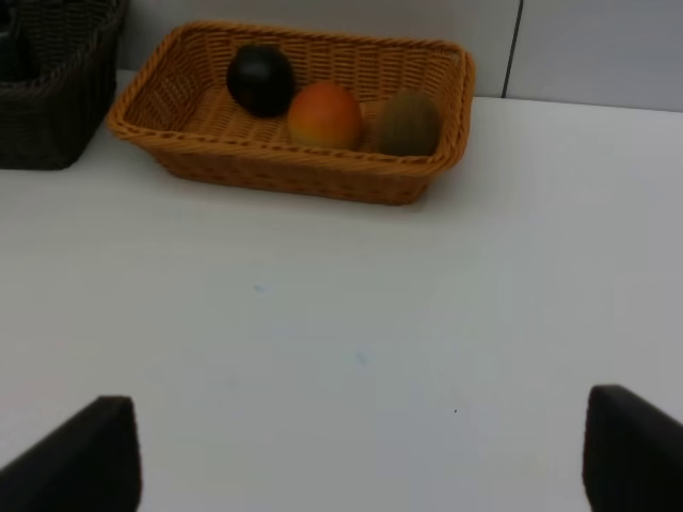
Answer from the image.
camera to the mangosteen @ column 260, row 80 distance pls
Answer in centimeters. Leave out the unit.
59.5
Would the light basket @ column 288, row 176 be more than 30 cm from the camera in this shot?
Yes
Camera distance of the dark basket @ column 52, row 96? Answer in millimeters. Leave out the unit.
527
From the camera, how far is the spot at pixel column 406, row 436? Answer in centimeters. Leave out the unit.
40.6
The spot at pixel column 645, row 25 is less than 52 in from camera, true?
Yes
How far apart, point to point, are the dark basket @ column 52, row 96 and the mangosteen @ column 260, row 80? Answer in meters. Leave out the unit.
0.175
